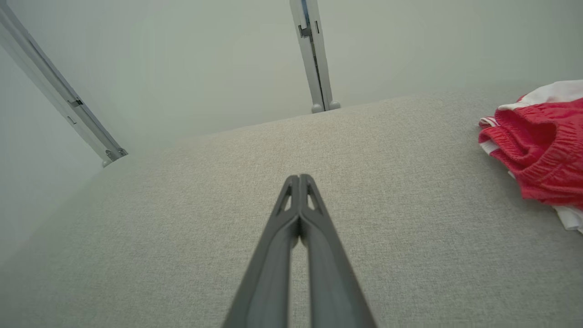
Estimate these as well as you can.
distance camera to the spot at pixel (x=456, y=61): 68.4 centimeters
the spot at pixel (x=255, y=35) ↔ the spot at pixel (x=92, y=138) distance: 86.3 centimeters
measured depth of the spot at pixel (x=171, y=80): 85.4 centimeters
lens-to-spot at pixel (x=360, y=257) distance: 22.1 centimeters
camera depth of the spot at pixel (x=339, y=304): 5.3 centimeters
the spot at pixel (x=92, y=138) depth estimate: 97.0 centimeters
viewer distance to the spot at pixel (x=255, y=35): 72.2 centimeters
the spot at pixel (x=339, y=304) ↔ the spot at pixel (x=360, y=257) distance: 18.7 centimeters
